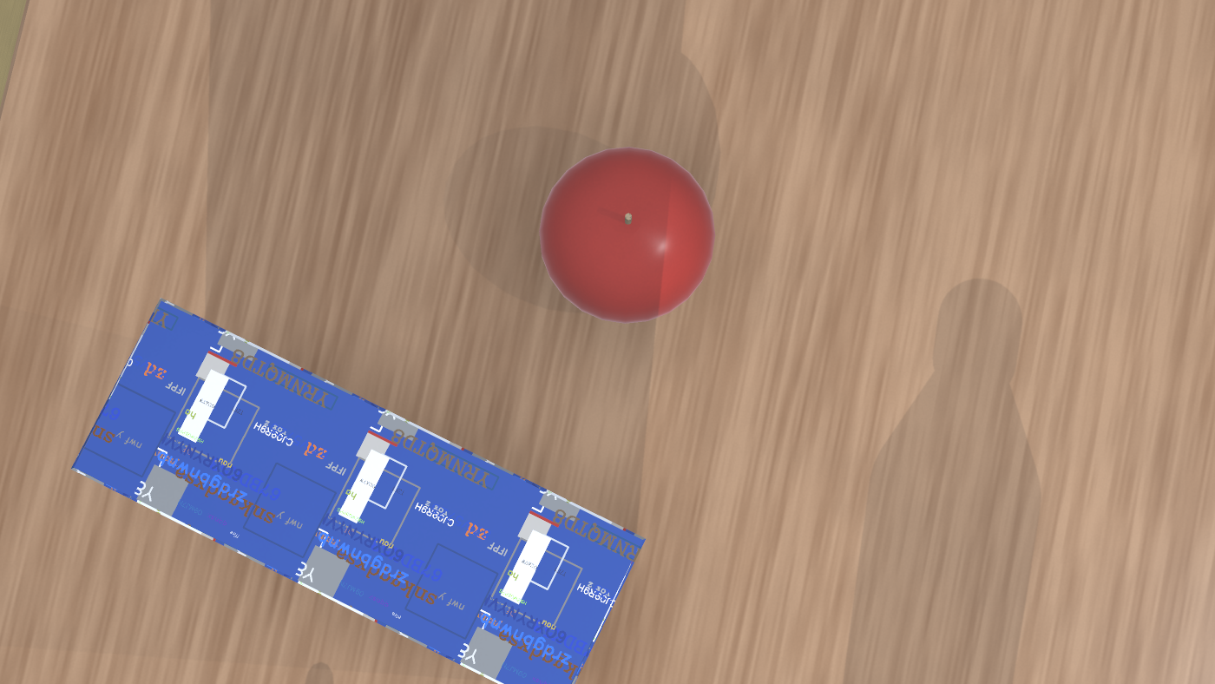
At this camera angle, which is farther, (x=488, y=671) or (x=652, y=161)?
(x=652, y=161)

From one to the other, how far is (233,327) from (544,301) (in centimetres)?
12.5

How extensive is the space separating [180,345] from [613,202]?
0.712 feet

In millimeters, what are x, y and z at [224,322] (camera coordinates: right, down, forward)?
(-154, -8, 887)

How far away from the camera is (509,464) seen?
880mm

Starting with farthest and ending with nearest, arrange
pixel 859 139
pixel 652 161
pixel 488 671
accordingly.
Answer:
1. pixel 859 139
2. pixel 652 161
3. pixel 488 671

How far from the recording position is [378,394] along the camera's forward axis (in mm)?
883

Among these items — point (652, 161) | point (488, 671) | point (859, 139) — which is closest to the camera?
point (488, 671)

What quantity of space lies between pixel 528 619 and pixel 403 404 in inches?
9.51

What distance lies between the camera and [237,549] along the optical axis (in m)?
0.657

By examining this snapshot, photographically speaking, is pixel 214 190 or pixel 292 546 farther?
pixel 214 190

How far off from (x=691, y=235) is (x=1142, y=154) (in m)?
0.198

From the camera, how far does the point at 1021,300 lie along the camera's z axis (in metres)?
0.889

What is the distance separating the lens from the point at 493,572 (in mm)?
657

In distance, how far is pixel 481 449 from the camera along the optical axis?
0.881 m

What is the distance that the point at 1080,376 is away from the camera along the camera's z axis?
88.5 centimetres

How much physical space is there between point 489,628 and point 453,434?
0.765ft

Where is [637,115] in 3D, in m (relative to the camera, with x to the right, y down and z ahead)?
(0.012, -0.092, 0.897)

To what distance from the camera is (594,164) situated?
84.2cm

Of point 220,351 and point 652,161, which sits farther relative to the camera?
point 652,161

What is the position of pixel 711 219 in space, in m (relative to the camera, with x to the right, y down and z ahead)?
(0.040, -0.047, 0.851)

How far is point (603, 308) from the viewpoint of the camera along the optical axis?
84.3 cm

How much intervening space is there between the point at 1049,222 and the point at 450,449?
1.091 ft
